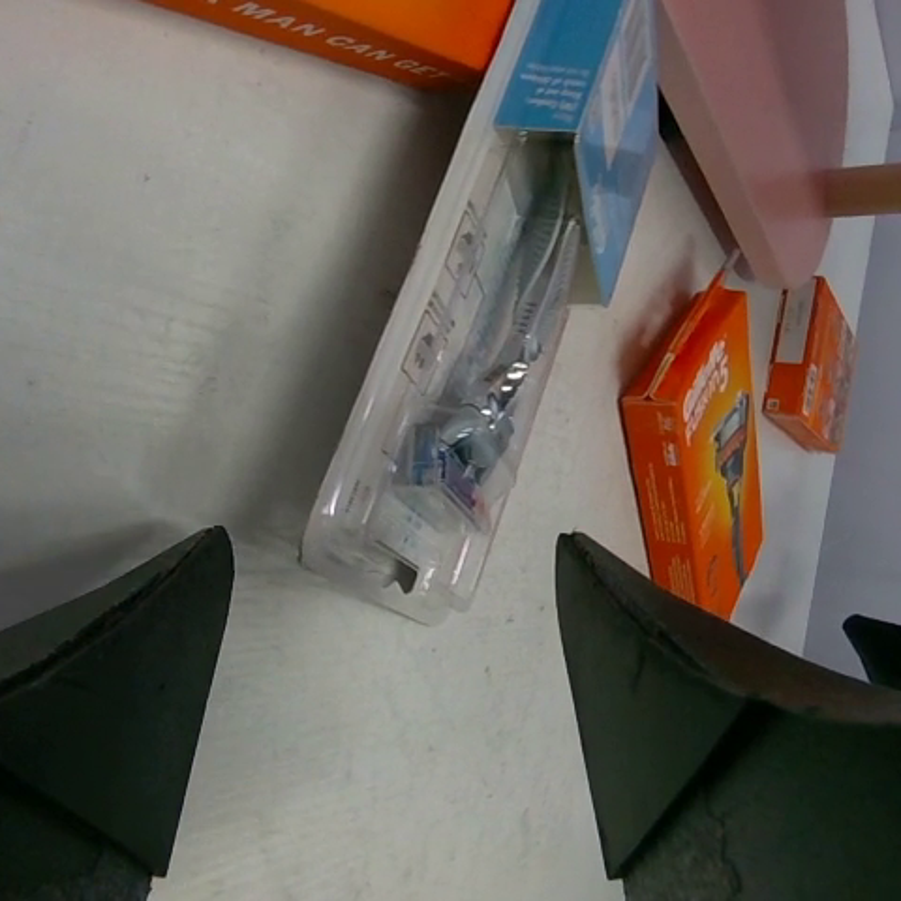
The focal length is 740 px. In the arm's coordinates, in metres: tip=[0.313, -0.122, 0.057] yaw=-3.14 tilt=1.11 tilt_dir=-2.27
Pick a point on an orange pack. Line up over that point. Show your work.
Orange pack: pixel (689, 412)
Going straight down, the gripper lands at: (329, 529)
Error right in the image: about 0.218 m
Error up in the image: about 0.015 m
Image right, in the arm's axes = (cos(yaw), sin(yaw)) = (cos(-3.14), sin(-3.14)) = (-1.000, -0.002)
Image up, in the arm's axes = (-sin(yaw), cos(yaw)) = (0.002, -1.000)
Move = error right * image right + error up * image up = 0.218 * (-1.000, -0.002) + 0.015 * (0.002, -1.000) = (-0.218, -0.015) m
New position = tip + move = (0.313, -0.122) + (-0.218, -0.015) = (0.095, -0.137) m
Length of the move = sqrt((-0.218)^2 + (-0.015)^2) = 0.219 m
Lined up before the move (within 0.02 m)? 0.219 >= 0.02, so no
